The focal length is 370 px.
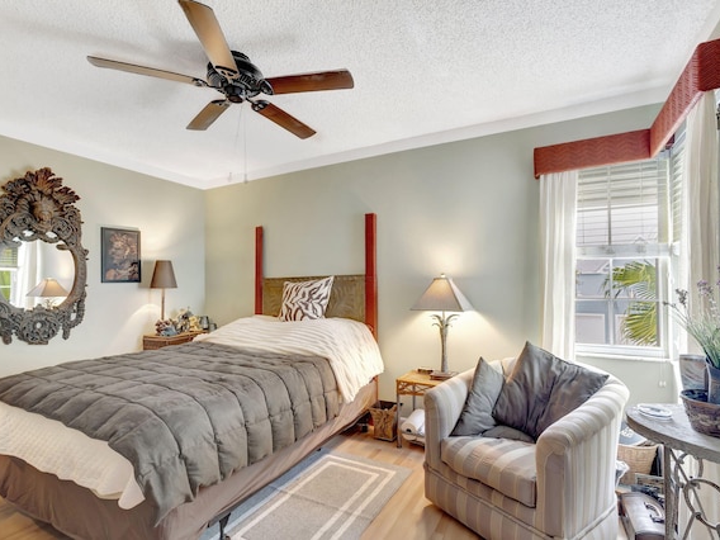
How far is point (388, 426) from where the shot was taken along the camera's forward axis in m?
3.09

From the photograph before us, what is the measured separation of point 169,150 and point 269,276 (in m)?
1.63

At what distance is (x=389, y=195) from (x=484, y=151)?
36.2 inches

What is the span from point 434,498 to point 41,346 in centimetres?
345

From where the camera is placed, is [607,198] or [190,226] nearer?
[607,198]

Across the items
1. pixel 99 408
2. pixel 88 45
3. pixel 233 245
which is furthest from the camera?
pixel 233 245

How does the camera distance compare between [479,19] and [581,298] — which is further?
[581,298]

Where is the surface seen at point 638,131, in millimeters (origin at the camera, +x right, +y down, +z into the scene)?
(1903, -950, 2498)

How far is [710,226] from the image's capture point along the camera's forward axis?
1.63m

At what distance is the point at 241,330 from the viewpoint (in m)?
3.34

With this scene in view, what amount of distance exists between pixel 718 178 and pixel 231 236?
14.1ft

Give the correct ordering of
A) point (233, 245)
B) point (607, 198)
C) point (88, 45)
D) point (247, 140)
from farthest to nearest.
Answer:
1. point (233, 245)
2. point (247, 140)
3. point (607, 198)
4. point (88, 45)

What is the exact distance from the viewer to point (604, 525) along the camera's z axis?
176 cm

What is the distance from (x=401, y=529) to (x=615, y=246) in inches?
93.9

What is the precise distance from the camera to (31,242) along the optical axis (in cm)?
316

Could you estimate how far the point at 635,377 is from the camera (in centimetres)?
255

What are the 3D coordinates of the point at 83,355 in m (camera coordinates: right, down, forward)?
(-2.64, 0.81, 3.49)

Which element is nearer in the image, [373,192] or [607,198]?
[607,198]

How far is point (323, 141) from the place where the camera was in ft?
11.3

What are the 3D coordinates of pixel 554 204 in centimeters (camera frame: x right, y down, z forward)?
(146, -49, 274)

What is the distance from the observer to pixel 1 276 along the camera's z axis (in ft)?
9.78

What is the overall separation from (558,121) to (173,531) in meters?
3.47

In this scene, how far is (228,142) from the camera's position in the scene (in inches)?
135
